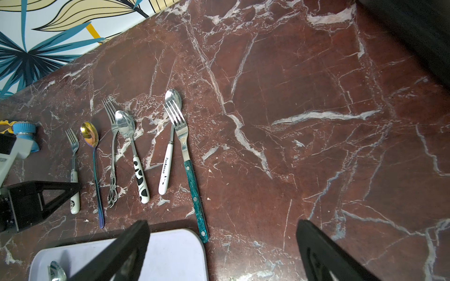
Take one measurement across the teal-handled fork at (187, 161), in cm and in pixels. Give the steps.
Real span ~ 21.7 cm
Endpoints: (171, 100), (208, 236)
Span in the image = sqrt((208 - 171)**2 + (236 - 100)**2) = 141 px
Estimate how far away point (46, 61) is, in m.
0.472
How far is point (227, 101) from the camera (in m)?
0.270
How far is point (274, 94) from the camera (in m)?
0.248
